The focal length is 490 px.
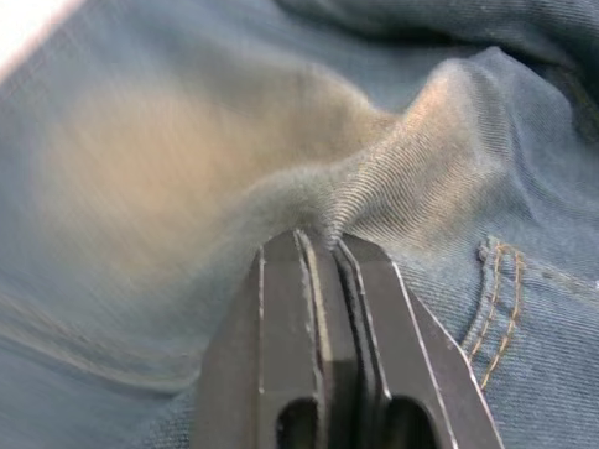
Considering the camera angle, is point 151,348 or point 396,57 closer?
point 151,348

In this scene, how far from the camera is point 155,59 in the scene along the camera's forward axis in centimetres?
16.7

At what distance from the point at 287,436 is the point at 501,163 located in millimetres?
98

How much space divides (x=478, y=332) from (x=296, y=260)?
0.047 meters

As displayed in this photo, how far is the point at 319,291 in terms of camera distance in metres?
0.067

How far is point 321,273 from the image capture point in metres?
0.070

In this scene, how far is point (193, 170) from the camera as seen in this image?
140mm

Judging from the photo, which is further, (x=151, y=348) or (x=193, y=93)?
(x=193, y=93)

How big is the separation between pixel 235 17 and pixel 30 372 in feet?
0.445

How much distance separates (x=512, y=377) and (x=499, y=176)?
52mm

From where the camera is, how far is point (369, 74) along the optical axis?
165 mm

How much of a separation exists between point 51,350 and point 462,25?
155 mm

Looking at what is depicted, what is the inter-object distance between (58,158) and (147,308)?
0.059 m

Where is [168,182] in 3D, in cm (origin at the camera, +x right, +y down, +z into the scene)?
(-3.7, -1.2, 13.8)

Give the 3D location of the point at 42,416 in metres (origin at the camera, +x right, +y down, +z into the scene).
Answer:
(-0.055, 0.041, 0.101)

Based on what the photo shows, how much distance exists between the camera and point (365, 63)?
0.170 meters

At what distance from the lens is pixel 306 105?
147mm

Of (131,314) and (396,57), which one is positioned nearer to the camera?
(131,314)

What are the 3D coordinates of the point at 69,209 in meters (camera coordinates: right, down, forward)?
(-0.063, -0.004, 0.132)

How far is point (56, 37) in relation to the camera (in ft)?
0.536

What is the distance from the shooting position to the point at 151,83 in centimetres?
16.2
